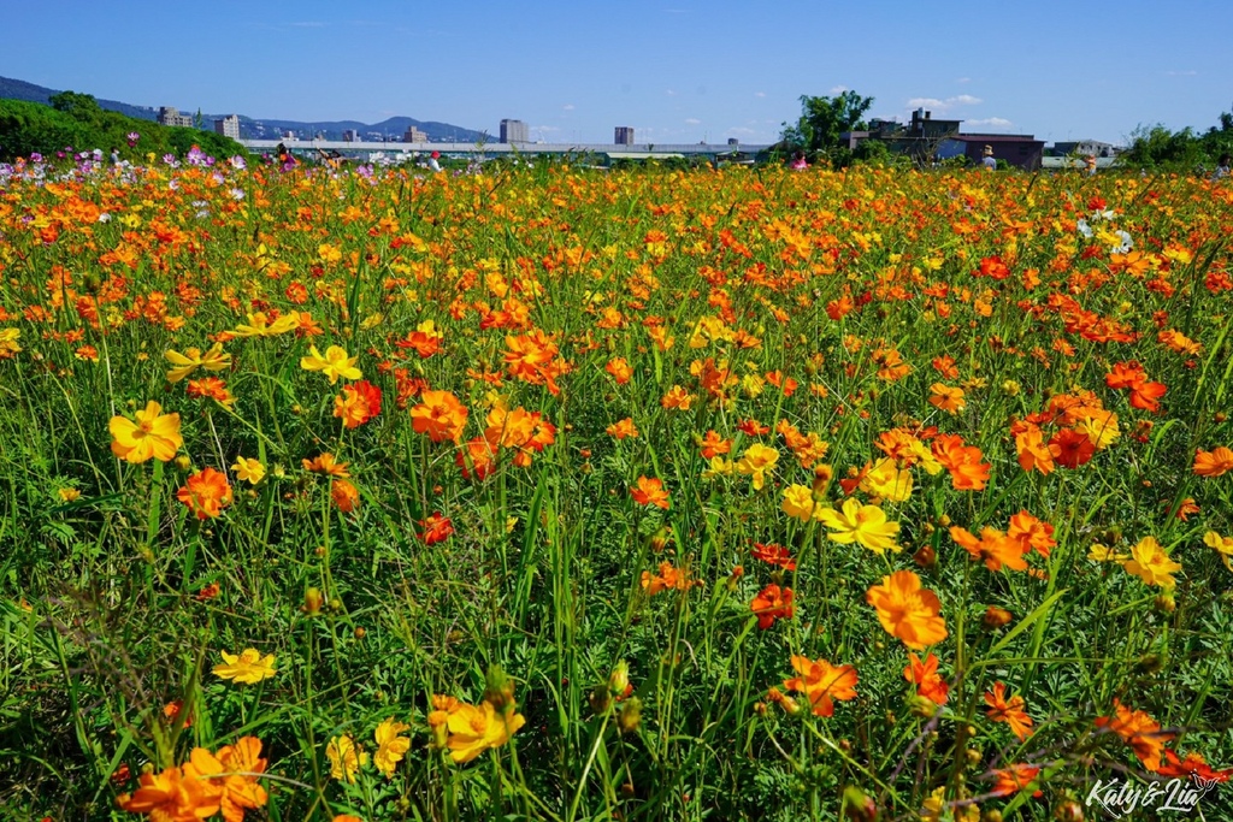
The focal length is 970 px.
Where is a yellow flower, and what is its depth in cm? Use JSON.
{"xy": [860, 526], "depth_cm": 63.5}
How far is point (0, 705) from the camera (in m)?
0.653
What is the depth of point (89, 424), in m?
0.732
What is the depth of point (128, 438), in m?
0.643
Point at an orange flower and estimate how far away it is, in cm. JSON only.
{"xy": [908, 610], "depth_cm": 61.6}
